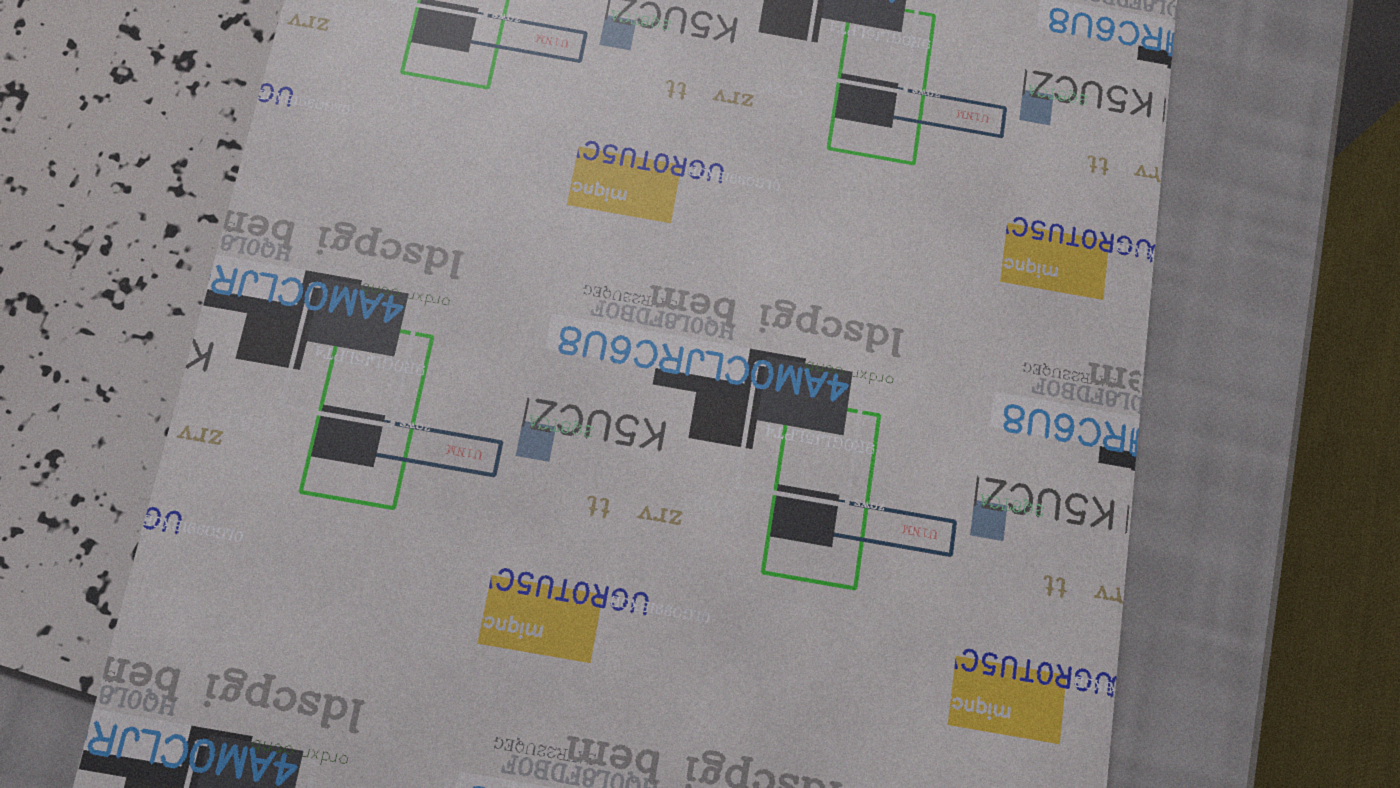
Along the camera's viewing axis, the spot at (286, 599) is 230 mm out.
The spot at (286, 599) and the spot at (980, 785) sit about 109 mm from each other.
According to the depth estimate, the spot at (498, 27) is 257 mm from the camera.
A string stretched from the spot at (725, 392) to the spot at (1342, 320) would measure 786 mm.
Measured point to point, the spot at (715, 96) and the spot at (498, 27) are 39 mm apart.
